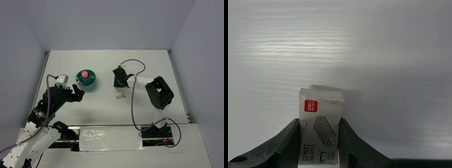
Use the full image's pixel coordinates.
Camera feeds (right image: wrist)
* **real length of the white block located at (319, 130):** 5.0 cm
* **the white block located at (319, 130) width, estimated:** 2.5 cm
* **the white block located at (319, 130) camera range:** 13.2 cm
